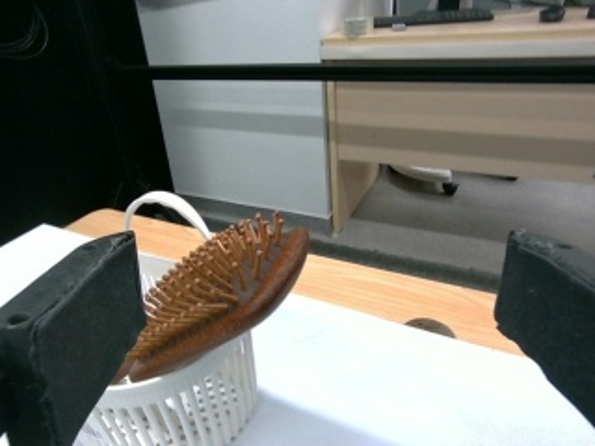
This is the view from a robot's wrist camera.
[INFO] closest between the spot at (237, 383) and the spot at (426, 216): spot at (237, 383)
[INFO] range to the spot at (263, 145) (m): 1.56
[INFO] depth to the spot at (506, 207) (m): 1.71
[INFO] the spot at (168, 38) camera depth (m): 1.50
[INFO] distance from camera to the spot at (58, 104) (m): 1.38
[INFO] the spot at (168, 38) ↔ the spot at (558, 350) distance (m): 1.68
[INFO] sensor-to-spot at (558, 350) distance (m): 0.08
